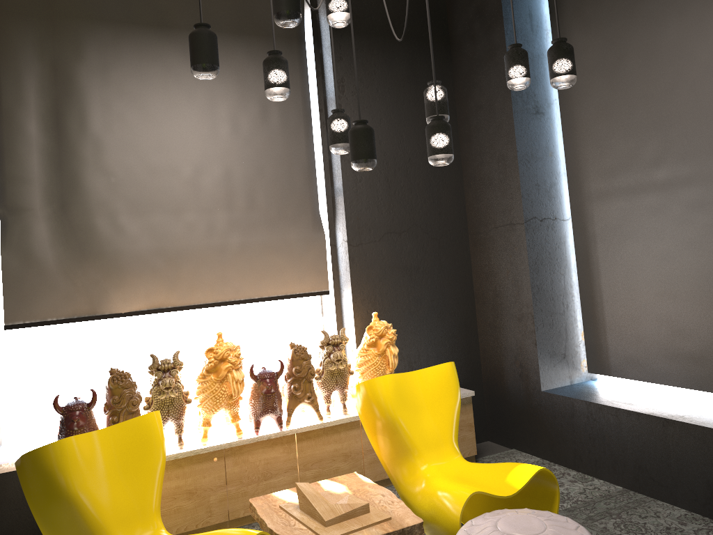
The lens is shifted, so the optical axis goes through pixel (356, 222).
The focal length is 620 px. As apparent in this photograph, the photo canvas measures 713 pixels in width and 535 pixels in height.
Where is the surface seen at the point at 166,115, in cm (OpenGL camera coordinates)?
(-134, 75, -432)

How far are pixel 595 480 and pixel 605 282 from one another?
1321 mm

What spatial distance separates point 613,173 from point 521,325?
50.1 inches

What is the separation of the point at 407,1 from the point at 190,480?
2924 mm

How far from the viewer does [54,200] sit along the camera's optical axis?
397cm

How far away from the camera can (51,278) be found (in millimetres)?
3903

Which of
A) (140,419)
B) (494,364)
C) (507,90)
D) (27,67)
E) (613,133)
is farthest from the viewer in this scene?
(494,364)

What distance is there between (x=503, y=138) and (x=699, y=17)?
4.84ft

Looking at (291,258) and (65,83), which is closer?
(65,83)

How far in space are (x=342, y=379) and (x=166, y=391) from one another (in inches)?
44.6

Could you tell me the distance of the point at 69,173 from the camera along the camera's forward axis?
400 centimetres

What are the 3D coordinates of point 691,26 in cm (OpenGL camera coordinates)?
(201, 118, -370)

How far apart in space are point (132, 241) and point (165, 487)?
1570 millimetres

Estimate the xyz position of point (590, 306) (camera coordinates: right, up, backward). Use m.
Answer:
(1.72, -0.61, -4.51)

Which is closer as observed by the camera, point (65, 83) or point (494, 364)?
point (65, 83)

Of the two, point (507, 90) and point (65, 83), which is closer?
point (65, 83)

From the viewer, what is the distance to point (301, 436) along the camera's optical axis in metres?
3.89

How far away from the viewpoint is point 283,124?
4701 millimetres

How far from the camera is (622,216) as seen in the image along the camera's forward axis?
4216 millimetres

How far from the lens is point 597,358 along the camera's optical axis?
4.48 meters

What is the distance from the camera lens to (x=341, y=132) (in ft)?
10.5

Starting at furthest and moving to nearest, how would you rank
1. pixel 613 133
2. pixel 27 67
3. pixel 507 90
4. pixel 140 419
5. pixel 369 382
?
pixel 507 90 > pixel 613 133 > pixel 27 67 > pixel 369 382 > pixel 140 419

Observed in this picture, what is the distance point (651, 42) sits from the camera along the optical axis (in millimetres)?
3951
